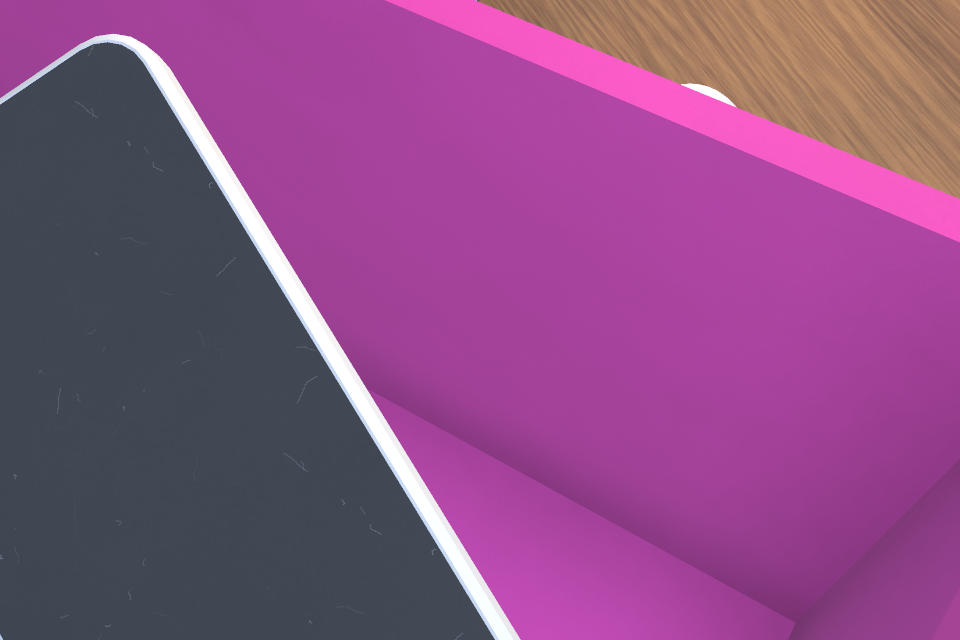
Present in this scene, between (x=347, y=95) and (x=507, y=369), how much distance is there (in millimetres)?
86

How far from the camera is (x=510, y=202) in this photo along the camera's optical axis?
19.5 cm

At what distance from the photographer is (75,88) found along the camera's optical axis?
163 mm

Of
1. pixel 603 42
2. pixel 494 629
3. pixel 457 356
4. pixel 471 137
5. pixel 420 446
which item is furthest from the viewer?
pixel 603 42

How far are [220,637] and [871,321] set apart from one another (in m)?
0.113

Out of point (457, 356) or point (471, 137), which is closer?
point (471, 137)

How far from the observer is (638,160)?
16.5cm

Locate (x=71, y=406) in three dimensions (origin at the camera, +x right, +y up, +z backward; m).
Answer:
(-0.063, -0.013, -0.158)

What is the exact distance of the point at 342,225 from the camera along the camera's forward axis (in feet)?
0.788

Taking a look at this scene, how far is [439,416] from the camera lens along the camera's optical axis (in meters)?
0.304

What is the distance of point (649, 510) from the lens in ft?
0.900

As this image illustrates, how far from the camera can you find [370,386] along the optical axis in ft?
1.036

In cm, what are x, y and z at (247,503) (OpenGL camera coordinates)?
(-3.5, -2.7, -15.3)

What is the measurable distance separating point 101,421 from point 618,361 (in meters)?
0.109

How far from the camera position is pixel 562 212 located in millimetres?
188

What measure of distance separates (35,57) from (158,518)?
0.156 meters

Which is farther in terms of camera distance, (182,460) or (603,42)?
(603,42)

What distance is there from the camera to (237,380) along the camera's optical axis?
0.508ft

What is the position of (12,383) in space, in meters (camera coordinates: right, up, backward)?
(-0.073, -0.010, -0.159)

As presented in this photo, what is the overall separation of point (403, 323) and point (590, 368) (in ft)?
0.190

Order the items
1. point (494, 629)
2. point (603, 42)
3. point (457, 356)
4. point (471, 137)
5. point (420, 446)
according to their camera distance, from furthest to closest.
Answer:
point (603, 42) > point (420, 446) > point (457, 356) > point (471, 137) > point (494, 629)

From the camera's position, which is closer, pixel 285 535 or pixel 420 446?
pixel 285 535

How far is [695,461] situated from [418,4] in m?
0.125
